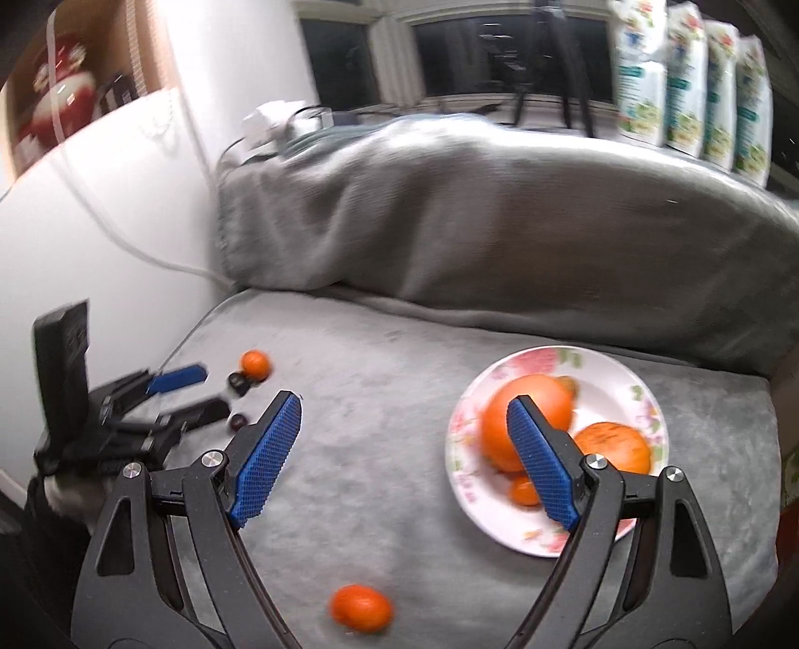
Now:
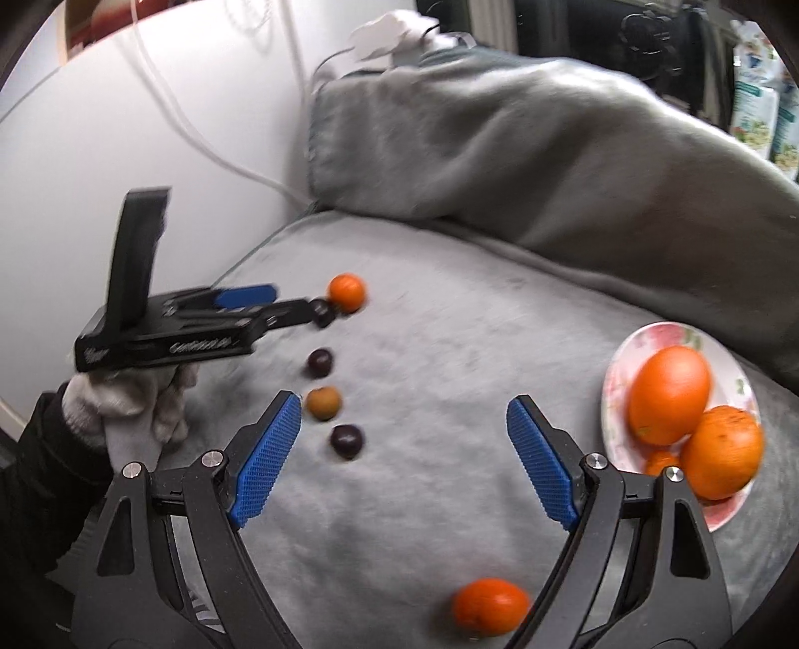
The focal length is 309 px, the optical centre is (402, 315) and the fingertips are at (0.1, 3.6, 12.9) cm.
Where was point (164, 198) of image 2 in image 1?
[84, 311]
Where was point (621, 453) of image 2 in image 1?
[474, 480]
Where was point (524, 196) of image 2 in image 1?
[389, 257]
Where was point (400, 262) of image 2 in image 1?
[298, 331]
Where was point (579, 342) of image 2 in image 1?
[446, 381]
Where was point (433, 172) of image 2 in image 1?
[313, 249]
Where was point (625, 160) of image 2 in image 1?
[463, 204]
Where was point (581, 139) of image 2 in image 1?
[421, 195]
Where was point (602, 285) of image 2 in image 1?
[478, 322]
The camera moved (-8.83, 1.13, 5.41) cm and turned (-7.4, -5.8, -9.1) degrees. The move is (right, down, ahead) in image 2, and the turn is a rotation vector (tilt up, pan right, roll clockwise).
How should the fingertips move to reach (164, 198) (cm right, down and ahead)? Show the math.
Same point in image 1: (84, 311)
Lens distortion: too large to triangulate
Depth ≈ 12.3 cm
Right of the camera ≈ -13.1 cm
Down from the camera ≈ -6.4 cm
Offset = (right, down, depth) − fingertips = (-13.1, -6.4, 12.3) − (0.1, 3.6, 12.9) = (-13.2, -10.0, -0.6) cm
Between the fingers? no
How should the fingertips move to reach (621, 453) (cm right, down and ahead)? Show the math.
Same point in image 1: (474, 480)
Lens distortion: too large to triangulate
Depth ≈ 14.4 cm
Right of the camera ≈ 14.0 cm
Down from the camera ≈ 8.8 cm
Offset = (right, down, depth) − fingertips = (14.0, 8.8, 14.4) − (0.1, 3.6, 12.9) = (13.9, 5.2, 1.5) cm
Between the fingers? no
